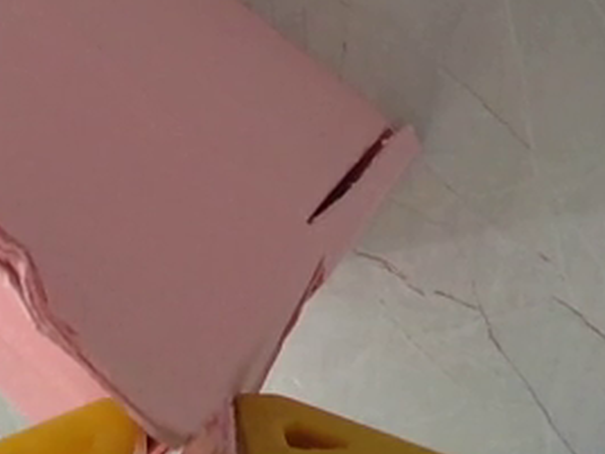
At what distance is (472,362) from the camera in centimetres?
20.5

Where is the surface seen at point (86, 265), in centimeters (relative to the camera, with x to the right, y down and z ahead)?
(-2.0, 0.4, 8.2)

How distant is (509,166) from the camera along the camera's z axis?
195 millimetres

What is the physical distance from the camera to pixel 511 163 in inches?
7.66

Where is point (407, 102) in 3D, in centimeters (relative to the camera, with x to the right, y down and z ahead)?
(2.2, -2.7, 19.5)

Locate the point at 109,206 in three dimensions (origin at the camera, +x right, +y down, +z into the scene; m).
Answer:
(-0.020, -0.002, 0.090)

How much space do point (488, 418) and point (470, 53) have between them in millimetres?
79

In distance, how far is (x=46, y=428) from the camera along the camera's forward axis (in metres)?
0.08

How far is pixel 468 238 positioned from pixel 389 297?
0.071 ft

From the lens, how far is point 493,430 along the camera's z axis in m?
0.21

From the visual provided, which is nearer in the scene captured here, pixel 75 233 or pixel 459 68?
pixel 75 233

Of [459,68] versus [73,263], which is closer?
[73,263]

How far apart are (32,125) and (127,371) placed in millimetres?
30

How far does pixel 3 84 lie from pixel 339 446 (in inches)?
1.99

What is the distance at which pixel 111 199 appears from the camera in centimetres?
9.1

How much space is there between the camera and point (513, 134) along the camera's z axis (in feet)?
0.63

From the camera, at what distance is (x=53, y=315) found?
0.247ft

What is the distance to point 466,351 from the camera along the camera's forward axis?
0.20 m

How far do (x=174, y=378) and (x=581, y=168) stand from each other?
5.24 inches
